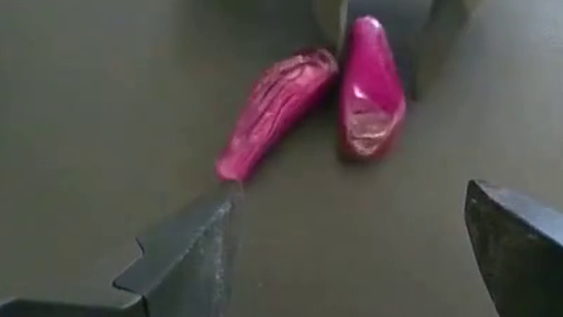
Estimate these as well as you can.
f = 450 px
depth of pixel (4, 270)
Give it in cm. Leave out the unit. Answer: 17.8
What's the length of the vector from pixel (187, 148) to pixel (551, 306)? Give it in cm. Leave out the unit. Answer: 14.5
Check if pixel (372, 217) is closer to camera than pixel (137, 279). Answer: No.
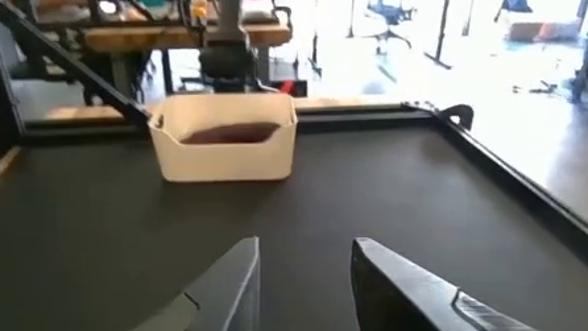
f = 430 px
depth of pixel (476, 19)
Give it in cm. Leave out the unit. Answer: 490.5
What's the length of the vector from pixel (549, 67) to pixel (42, 305)? Give it in cm. Leave out the unit. Answer: 494.9
Check if pixel (42, 305) is closer to camera than pixel (562, 40). Answer: Yes.
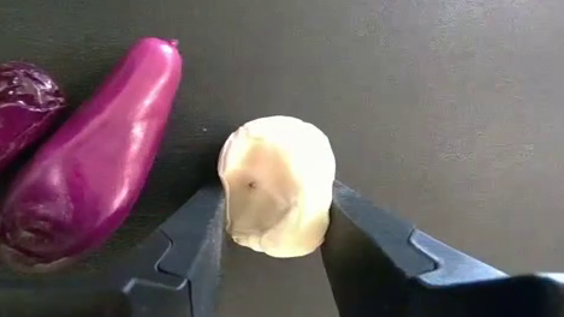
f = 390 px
depth of pixel (407, 76)
Give it in cm. Leave out the unit. Answer: 14.3
What's the length of the vector from pixel (96, 39) to pixel (484, 229)? Give it in cm. Leave out the unit. Answer: 15.6
Check if pixel (96, 39) is closer to camera than pixel (291, 90). Answer: Yes.
